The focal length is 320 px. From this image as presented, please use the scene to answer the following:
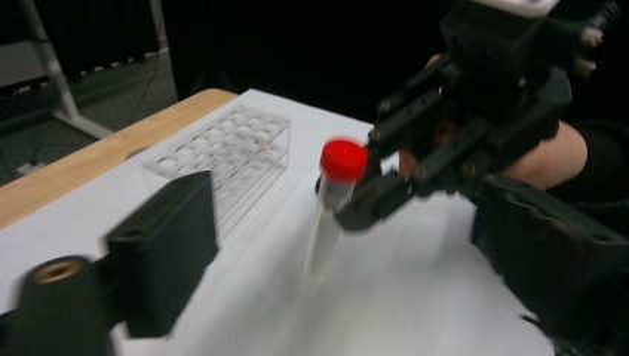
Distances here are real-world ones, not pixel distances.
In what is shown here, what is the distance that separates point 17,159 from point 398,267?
167.0 cm

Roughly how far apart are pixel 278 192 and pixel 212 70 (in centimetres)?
126.0

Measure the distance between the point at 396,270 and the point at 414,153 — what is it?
158mm

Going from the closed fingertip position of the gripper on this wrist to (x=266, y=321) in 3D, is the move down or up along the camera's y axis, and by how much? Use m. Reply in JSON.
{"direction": "down", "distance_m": 0.111}

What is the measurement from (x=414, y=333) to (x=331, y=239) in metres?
0.152

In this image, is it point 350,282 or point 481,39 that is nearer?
point 481,39

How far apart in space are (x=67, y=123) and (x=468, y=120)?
6.225 ft

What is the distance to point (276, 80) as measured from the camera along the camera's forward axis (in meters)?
1.312

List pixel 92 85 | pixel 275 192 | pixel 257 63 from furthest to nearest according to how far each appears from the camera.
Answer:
pixel 92 85, pixel 257 63, pixel 275 192

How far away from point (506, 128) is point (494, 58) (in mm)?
35

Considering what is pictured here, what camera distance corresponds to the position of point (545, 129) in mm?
161

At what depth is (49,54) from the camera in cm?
137.0

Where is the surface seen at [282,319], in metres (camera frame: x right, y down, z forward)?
(-0.027, 0.118, 0.269)

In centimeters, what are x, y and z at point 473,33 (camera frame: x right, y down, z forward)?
(7.9, -7.2, 15.8)

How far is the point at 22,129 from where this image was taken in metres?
1.494

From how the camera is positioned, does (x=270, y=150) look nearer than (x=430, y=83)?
No

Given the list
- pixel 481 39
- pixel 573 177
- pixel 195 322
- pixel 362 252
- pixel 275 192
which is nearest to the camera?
pixel 481 39

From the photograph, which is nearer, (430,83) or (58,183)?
(430,83)

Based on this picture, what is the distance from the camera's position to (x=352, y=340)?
261 millimetres

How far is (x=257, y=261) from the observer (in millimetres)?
313

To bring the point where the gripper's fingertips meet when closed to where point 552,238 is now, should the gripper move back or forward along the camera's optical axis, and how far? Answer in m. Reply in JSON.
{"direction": "back", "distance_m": 0.050}

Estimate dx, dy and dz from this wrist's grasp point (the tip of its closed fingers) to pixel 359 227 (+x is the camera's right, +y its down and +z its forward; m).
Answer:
(0.014, 0.018, 0.054)

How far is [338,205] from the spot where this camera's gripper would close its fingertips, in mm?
55

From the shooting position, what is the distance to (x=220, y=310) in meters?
0.270

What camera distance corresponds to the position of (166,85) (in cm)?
204.0

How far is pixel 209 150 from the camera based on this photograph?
1.084 ft

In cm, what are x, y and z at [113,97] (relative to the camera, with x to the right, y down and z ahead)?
(-116.0, -47.1, 184.7)
